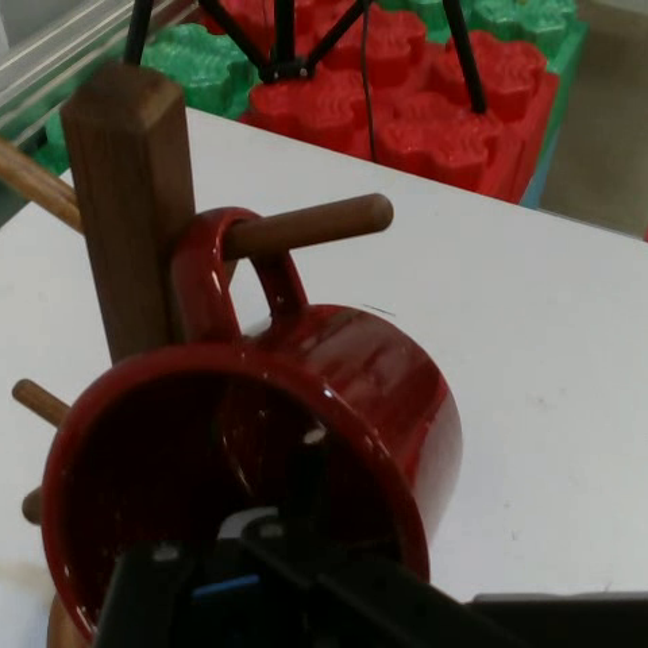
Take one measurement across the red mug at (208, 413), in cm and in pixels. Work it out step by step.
Actual span ≈ 10.7 cm
Edge pixels: (54, 441), (440, 373)
Apparent span = √((440 - 54)² + (441 - 373)²) = 392 px
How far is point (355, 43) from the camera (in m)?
0.947
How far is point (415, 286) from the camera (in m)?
0.616
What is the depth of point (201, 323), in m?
0.198
